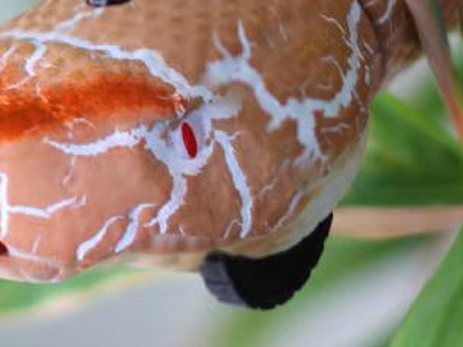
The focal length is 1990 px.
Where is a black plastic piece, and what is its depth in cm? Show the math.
Location: (264, 273)
Endpoints: (209, 290), (321, 253)
Size in pixels = sqrt((321 - 209)^2 + (290 - 253)^2) = 118 px
Actual size: about 1.4 cm
Depth = focal length * actual size / size in pixels = 1990 * 1.4 / 118 = 23.6 cm
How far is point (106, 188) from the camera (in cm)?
20.9
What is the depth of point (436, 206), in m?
0.278
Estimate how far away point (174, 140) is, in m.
0.213
